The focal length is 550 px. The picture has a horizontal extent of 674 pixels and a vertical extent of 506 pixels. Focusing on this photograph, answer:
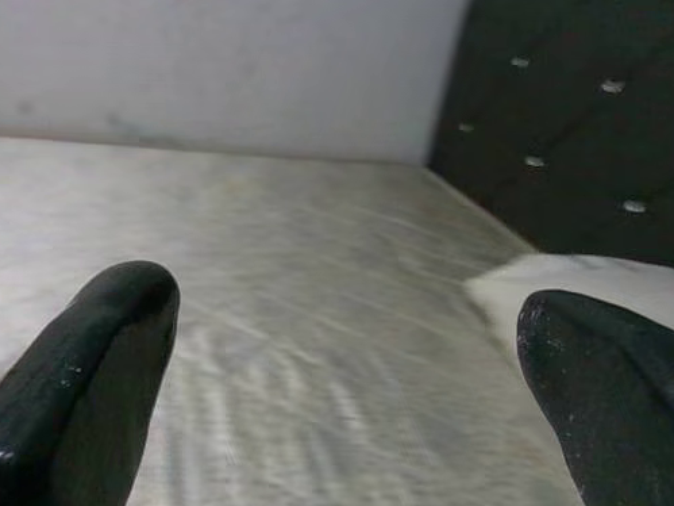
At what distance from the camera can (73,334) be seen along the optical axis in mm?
72

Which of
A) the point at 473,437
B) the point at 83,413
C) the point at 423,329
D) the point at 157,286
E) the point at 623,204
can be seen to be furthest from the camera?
the point at 623,204

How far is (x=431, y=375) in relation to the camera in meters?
0.720

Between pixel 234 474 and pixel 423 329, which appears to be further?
pixel 423 329

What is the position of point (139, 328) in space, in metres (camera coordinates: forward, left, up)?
(0.082, 0.030, -0.011)

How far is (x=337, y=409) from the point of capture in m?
0.626

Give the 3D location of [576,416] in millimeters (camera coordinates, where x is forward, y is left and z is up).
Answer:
(86, -37, -25)

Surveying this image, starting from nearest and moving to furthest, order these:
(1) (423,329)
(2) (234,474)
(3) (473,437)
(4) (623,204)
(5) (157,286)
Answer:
(5) (157,286), (2) (234,474), (3) (473,437), (1) (423,329), (4) (623,204)

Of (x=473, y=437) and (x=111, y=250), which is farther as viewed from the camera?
(x=111, y=250)

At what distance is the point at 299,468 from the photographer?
1.766 feet

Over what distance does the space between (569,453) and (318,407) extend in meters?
0.557

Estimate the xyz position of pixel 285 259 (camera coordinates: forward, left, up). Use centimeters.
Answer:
(93.3, 8.8, -1.1)

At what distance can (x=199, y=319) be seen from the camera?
728 mm

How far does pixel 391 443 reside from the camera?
59.5 cm

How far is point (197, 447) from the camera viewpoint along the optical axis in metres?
0.537

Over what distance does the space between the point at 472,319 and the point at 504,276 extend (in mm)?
86

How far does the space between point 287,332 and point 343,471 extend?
237 millimetres

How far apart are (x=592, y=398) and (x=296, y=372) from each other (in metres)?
0.607

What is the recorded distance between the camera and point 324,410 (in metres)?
0.620

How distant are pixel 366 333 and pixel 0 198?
67.6 centimetres

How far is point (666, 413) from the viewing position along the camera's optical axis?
6.7 cm

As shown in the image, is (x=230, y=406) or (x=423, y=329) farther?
(x=423, y=329)

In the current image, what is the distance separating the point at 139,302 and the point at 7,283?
0.758m
